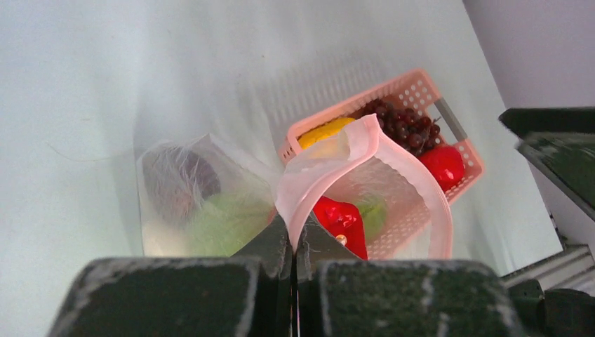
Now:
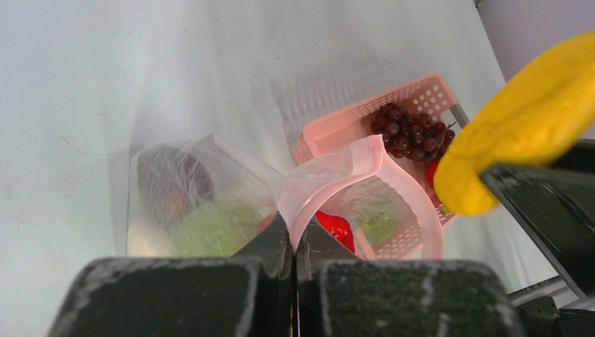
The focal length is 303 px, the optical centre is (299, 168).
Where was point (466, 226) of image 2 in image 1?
[454, 217]
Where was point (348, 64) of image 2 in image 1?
[333, 61]
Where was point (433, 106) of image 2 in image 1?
[418, 101]
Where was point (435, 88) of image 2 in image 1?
[419, 82]
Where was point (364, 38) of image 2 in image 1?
[348, 34]
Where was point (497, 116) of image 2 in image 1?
moved
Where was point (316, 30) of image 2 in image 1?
[299, 28]
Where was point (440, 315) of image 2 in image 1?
on the gripper
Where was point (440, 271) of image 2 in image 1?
on the gripper
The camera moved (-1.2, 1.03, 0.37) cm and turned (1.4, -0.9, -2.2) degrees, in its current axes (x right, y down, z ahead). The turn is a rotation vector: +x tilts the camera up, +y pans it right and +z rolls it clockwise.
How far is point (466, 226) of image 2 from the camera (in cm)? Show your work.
In image 1: (454, 217)
Lens distortion: small
Corrected for the turn = (454, 217) rotated by (-1.4, 0.9, 2.2) degrees = (459, 231)
Disparity in x = 459 - 466 = -7 px, too small to triangulate
Depth by eye ≈ 54.3 cm
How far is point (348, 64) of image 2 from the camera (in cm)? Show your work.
In image 1: (333, 61)
Lens distortion: small
Corrected for the turn = (333, 61) rotated by (-1.4, 0.9, 2.2) degrees = (341, 71)
Disparity in x = 341 - 348 = -7 px, too small to triangulate
Depth by eye ≈ 54.9 cm
